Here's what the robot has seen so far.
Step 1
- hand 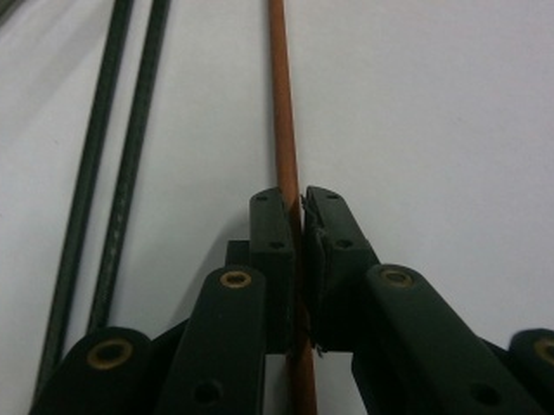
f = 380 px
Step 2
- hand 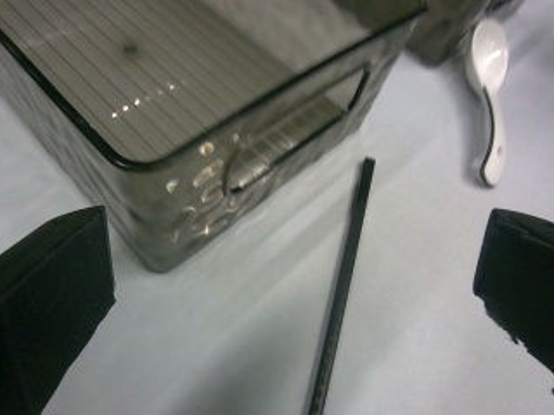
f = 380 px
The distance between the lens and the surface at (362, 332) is sixteen centimetres.
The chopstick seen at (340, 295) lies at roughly seventeen centimetres from the camera.
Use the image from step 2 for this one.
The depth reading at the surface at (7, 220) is sixteen centimetres.
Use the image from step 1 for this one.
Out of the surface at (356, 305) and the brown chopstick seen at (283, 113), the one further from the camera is the brown chopstick seen at (283, 113).
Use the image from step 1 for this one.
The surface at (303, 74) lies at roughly thirteen centimetres from the camera.
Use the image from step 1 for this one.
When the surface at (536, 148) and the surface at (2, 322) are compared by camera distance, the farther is the surface at (536, 148).
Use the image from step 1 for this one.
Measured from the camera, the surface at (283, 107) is twelve centimetres away.
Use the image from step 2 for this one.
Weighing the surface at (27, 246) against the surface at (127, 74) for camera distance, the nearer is the surface at (27, 246).
